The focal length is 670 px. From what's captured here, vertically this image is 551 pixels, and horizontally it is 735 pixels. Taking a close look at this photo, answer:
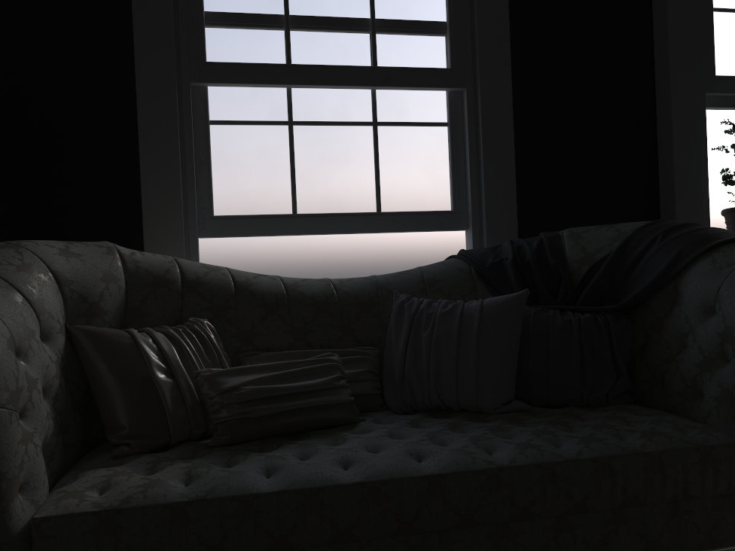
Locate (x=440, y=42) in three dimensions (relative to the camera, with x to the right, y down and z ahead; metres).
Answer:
(0.37, -1.19, 3.43)

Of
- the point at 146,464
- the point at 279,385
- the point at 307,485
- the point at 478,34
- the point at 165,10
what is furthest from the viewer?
the point at 478,34

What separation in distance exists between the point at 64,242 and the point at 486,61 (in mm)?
2209

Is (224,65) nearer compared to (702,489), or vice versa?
(702,489)

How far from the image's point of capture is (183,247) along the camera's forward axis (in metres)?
3.09

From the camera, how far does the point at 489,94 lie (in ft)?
11.2

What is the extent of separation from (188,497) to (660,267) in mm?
1811

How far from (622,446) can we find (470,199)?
1770 mm

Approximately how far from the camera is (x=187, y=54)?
314 centimetres

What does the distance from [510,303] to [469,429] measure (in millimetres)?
540

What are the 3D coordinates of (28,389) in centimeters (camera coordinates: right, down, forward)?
(-89, 30, 175)

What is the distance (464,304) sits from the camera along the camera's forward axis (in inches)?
99.7

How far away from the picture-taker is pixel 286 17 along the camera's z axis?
3256 millimetres

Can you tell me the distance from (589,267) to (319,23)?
1757 millimetres

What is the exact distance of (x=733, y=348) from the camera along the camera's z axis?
81.6 inches

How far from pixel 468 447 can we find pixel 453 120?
203cm

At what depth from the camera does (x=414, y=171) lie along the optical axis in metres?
3.45

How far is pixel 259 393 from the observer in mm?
2086

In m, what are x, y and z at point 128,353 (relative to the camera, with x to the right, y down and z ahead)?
(-0.76, 0.25, 2.13)

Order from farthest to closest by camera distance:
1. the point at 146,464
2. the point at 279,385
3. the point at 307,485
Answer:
the point at 279,385
the point at 146,464
the point at 307,485

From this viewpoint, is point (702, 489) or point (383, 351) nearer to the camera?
point (702, 489)

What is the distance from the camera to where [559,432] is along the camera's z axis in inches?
79.6

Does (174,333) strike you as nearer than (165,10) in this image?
Yes
